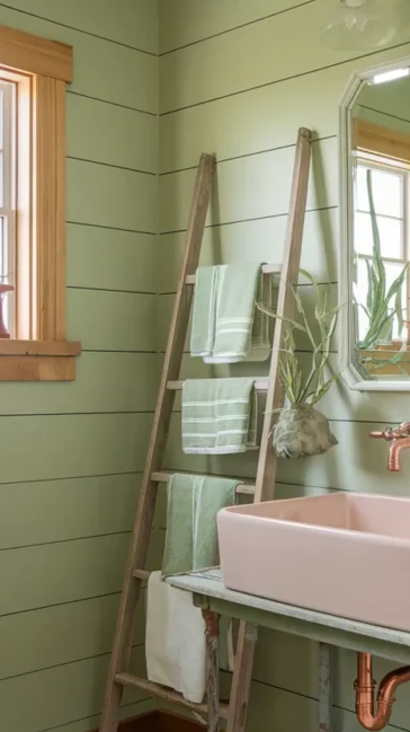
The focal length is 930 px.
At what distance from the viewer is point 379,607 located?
177 centimetres

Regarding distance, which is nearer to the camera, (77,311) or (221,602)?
(221,602)

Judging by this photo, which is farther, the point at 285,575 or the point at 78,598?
the point at 78,598

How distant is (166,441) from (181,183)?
83cm

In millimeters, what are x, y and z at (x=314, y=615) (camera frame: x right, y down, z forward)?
(223, 506, 1873)

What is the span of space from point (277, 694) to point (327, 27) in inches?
70.8

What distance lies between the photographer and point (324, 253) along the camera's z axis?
2567 millimetres

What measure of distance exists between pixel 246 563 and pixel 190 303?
42.1 inches

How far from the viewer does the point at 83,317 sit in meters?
2.89

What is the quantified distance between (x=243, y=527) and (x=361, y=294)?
2.50 ft

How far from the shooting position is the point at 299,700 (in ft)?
8.51

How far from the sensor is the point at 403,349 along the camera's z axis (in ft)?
7.72

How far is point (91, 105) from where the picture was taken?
2.93 m

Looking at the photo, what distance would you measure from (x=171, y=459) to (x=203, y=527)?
1.62 ft

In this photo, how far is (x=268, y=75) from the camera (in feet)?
9.00

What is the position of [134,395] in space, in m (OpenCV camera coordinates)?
(-0.23, 0.10, 3.04)

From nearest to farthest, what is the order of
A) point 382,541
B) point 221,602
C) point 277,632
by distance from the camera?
point 382,541
point 221,602
point 277,632

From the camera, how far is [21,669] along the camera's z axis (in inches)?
106

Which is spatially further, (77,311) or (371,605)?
(77,311)

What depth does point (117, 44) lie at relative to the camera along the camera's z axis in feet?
9.89

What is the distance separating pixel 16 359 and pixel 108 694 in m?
1.04

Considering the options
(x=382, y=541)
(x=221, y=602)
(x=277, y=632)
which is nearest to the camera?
(x=382, y=541)

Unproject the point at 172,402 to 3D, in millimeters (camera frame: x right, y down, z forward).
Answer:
(-99, 111, 2871)
